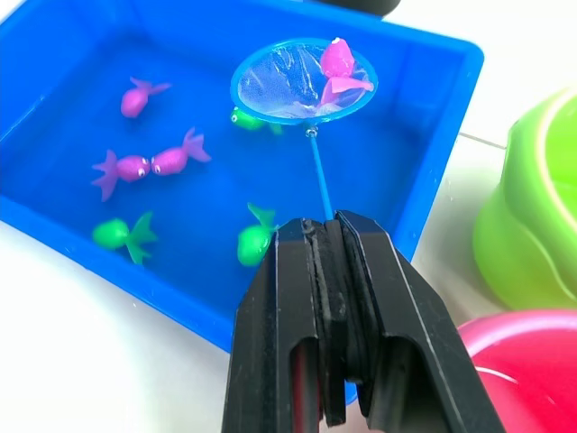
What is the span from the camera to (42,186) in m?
0.249

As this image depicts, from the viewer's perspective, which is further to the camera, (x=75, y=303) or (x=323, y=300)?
(x=75, y=303)

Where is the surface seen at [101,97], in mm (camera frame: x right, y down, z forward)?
(-146, -90, 274)

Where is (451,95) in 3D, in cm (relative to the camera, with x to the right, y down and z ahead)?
(8.6, -6.3, 18.7)

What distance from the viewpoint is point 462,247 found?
21.4 cm

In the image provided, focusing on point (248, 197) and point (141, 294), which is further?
point (248, 197)

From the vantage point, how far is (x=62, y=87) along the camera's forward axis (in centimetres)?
25.4

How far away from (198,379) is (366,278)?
180 mm

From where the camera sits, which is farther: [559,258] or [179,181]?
[179,181]

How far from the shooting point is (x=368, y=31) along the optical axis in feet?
0.701

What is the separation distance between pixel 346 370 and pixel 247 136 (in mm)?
208

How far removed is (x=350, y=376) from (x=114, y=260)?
13.8 centimetres

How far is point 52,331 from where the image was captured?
22.5 centimetres

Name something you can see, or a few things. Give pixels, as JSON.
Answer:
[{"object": "small blue-rimmed hoop net", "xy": [303, 80]}]

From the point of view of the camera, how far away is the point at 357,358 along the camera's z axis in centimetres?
6.1

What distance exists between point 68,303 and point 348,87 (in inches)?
8.67

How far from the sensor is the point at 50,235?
17.4cm

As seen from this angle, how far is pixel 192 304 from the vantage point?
152 mm
